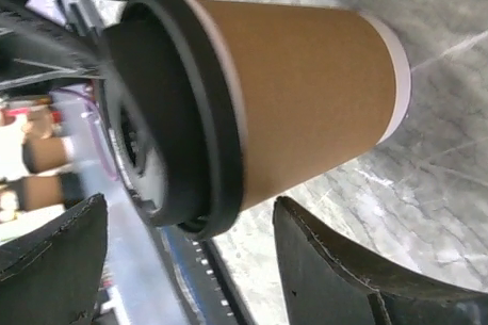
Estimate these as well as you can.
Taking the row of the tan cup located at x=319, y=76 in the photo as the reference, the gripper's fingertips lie below it.
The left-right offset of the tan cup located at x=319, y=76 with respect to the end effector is 42 mm right.
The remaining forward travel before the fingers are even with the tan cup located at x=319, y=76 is 25 mm.
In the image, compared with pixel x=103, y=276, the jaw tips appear higher.
